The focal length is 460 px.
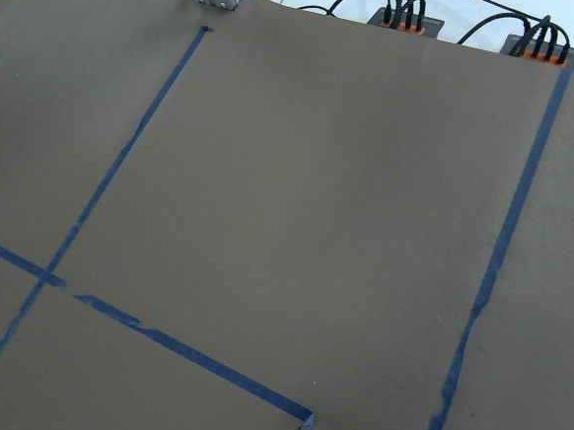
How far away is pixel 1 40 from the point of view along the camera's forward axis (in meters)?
0.630

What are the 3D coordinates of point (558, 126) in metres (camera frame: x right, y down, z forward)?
(0.258, -0.084, 0.427)

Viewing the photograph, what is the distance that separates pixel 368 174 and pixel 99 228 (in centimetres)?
28.5

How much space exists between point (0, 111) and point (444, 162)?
0.535 meters

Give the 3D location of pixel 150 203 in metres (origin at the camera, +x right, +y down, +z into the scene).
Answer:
(-0.143, -0.012, 0.482)

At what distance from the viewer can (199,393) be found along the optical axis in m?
0.398

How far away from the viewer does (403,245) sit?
41.3 centimetres

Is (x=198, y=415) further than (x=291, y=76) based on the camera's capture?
No

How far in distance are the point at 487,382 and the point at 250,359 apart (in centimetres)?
19.6

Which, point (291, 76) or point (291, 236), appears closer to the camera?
point (291, 236)

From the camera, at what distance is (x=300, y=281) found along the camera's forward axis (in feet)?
1.374

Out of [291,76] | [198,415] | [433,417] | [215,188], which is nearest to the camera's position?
[433,417]

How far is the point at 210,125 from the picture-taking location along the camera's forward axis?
0.506 metres

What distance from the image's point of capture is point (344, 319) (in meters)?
0.398

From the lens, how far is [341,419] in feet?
1.208

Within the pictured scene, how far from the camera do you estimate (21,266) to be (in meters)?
0.483

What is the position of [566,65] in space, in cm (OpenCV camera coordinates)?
(32.8, -17.5, 52.6)

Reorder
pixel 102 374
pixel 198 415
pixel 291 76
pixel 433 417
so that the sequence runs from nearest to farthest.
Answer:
pixel 433 417 < pixel 198 415 < pixel 102 374 < pixel 291 76

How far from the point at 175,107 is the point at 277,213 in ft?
0.612

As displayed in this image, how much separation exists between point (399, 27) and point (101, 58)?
38.0cm

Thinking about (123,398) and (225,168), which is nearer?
(123,398)

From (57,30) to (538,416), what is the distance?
27.39 inches

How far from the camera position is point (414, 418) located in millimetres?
358
